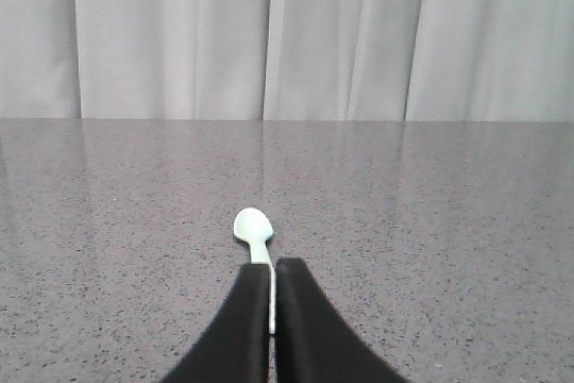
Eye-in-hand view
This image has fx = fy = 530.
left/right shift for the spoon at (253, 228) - left by 0.008 metres
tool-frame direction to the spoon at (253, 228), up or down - down
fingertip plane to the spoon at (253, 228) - 0.277 metres
